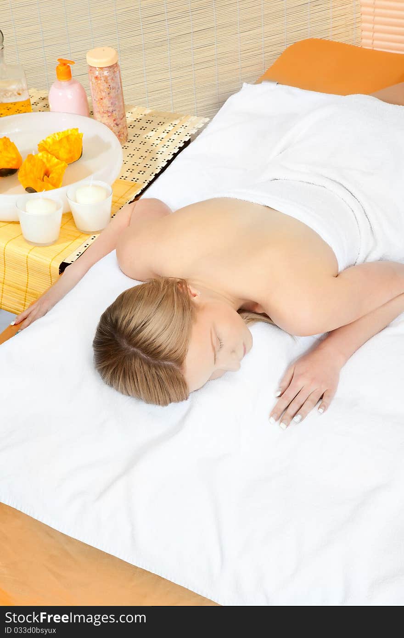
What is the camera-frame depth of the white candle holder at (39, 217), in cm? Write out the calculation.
Edge pixels: (39, 194), (39, 246)
Physical size parallel to the image plane ≈ 12.7 cm
Size in pixels = 246 − 194 = 52 px
Focal length ≈ 630 px
Distance from the camera = focal length × physical size / size in pixels = 630 × 12.7 / 52 = 153.9 cm
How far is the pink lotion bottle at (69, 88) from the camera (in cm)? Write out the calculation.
Edge pixels: (68, 59), (68, 113)
Physical size parallel to the image plane ≈ 16.4 cm
Size in pixels = 113 − 59 = 54 px
Distance from the camera = focal length × physical size / size in pixels = 630 × 16.4 / 54 = 191.3 cm
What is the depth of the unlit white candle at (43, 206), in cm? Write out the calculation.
Edge pixels: (25, 206), (57, 206)
Physical size parallel to the image plane ≈ 7.8 cm
Size in pixels = 57 − 25 = 32 px
Distance from the camera = focal length × physical size / size in pixels = 630 × 7.8 / 32 = 153.6 cm
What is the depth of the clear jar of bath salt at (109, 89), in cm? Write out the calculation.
Edge pixels: (109, 47), (121, 144)
Physical size parallel to the image plane ≈ 28.9 cm
Size in pixels = √((121 − 109)² + (144 − 47)²) = 98 px
Distance from the camera = focal length × physical size / size in pixels = 630 × 28.9 / 98 = 185.8 cm
